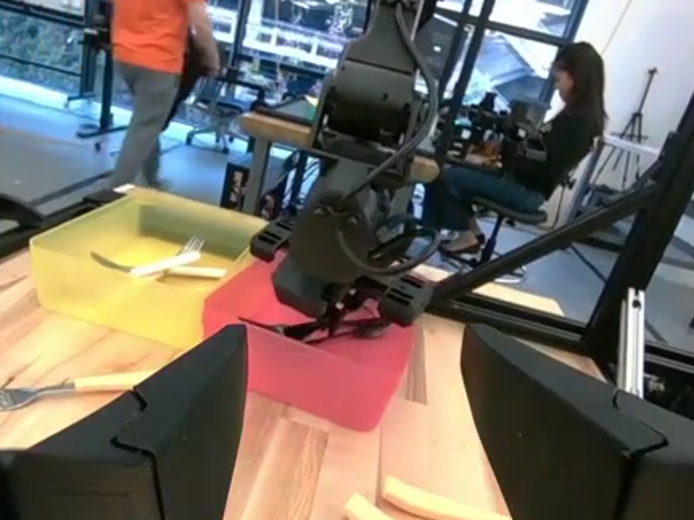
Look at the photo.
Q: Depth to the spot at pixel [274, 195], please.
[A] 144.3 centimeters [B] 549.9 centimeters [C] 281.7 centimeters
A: [C]
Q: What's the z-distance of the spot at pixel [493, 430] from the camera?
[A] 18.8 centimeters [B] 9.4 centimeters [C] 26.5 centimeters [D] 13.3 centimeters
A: [B]
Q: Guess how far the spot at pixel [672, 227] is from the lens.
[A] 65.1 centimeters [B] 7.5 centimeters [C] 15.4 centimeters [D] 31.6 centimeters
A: [A]
